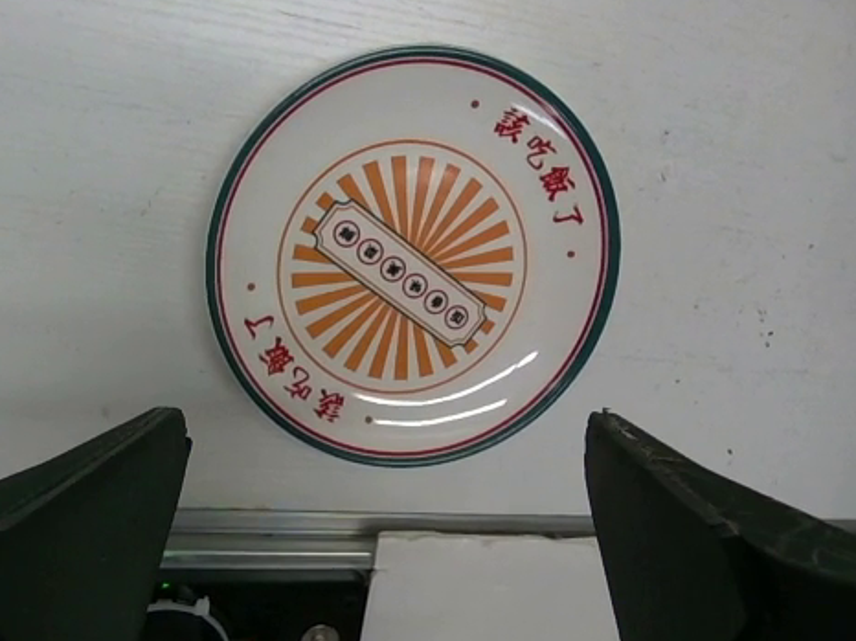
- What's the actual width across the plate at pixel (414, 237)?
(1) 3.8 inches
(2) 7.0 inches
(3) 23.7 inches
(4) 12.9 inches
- (2)
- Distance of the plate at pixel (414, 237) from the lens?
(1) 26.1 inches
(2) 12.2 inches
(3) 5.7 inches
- (2)
